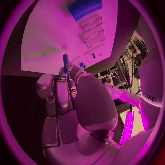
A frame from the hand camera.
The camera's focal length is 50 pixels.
[request] depth of the surface at x=56, y=45
[mm] Return JSON.
[reply] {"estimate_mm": 119}
[request] Compared to the surface at x=86, y=30, how much farther from the lens is the surface at x=118, y=50 in mm? Return JSON.
[reply] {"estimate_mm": 142}
[request] Estimate the distance between the camera and the surface at x=82, y=31. [mm] Return JSON.
[reply] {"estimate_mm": 109}
[request] what depth is the surface at x=104, y=35 at
[mm] Return JSON.
[reply] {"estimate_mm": 111}
